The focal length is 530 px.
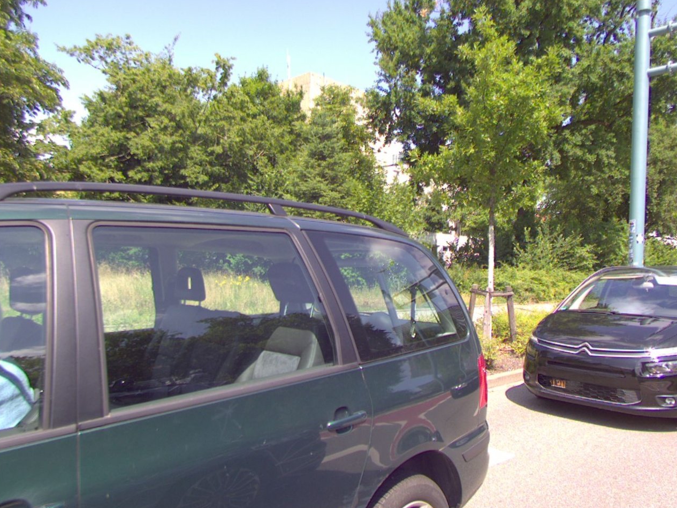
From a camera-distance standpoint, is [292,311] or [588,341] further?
[588,341]

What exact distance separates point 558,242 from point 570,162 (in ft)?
17.7

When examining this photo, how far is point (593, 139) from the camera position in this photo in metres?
24.6

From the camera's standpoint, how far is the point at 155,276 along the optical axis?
1662 mm

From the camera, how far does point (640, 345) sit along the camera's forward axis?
17.4 feet

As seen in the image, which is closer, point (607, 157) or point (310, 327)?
point (310, 327)

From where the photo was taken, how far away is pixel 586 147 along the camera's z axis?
23571 mm

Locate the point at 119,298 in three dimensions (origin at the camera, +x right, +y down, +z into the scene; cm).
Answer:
(-72, 14, 171)

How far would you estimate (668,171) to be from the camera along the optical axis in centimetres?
3312

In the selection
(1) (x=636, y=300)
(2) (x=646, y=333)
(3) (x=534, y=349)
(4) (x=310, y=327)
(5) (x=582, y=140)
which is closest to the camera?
(4) (x=310, y=327)

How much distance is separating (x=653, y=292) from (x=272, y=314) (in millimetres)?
6663

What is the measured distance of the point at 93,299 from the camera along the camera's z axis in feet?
5.64

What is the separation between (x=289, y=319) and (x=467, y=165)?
6.06 meters

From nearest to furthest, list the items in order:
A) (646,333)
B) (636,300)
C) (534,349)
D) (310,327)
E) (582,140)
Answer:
(310,327), (646,333), (534,349), (636,300), (582,140)

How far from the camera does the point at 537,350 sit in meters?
6.26

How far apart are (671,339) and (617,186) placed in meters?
32.9

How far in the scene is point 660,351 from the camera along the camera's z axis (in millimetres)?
5217

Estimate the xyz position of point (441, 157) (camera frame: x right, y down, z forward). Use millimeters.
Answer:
(1643, -1492, 8708)

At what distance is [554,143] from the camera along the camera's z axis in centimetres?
2426

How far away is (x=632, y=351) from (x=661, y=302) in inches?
135

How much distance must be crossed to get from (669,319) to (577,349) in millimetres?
937

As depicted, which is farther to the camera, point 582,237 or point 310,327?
point 582,237

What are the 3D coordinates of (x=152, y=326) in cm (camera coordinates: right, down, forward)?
(-112, 42, 311)
